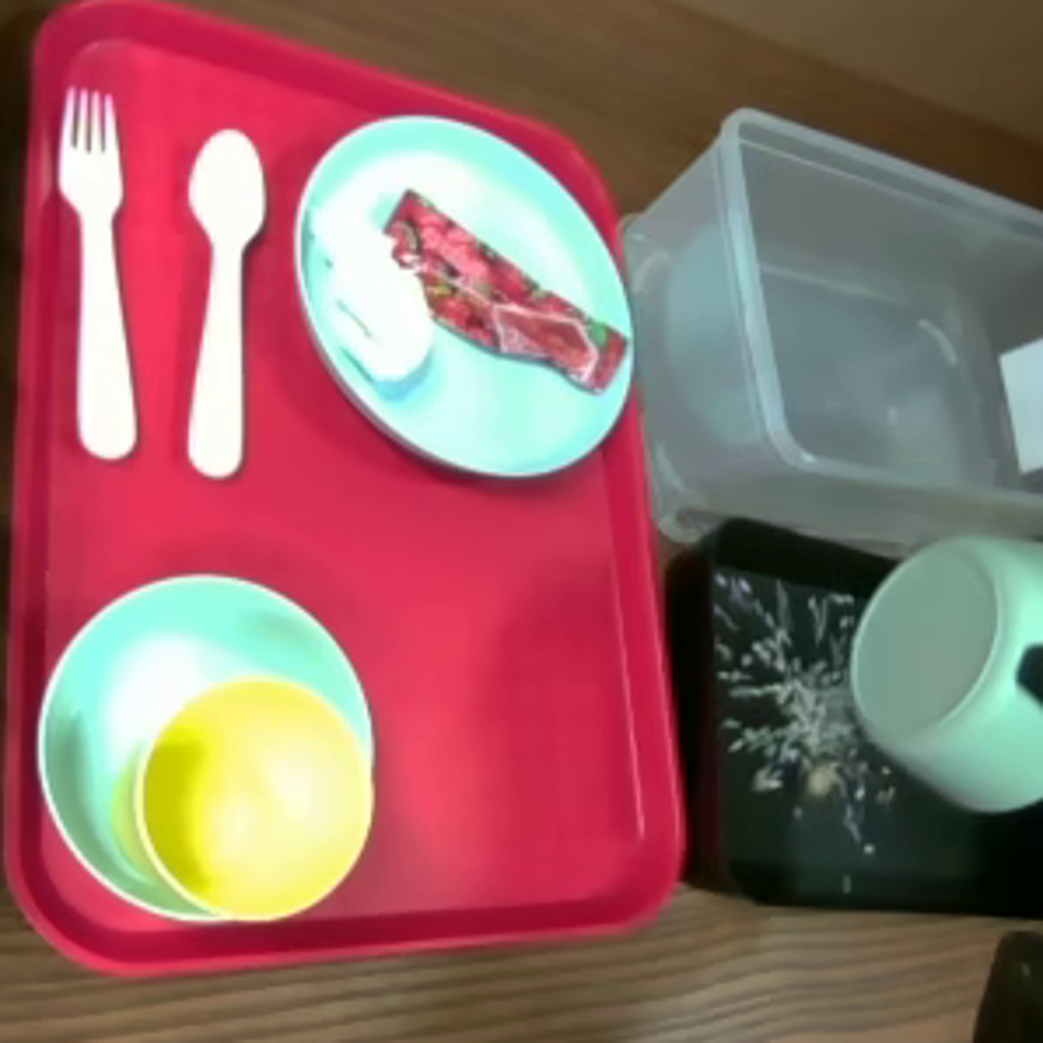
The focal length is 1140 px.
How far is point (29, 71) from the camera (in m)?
0.472
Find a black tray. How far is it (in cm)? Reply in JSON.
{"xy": [827, 831], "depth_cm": 57.7}
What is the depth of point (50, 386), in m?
0.439
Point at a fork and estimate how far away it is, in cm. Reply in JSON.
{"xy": [89, 117], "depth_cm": 47.1}
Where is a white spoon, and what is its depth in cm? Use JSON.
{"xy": [229, 169], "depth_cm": 49.6}
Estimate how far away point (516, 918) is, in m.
0.477
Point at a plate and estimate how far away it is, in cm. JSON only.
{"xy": [491, 414], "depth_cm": 54.1}
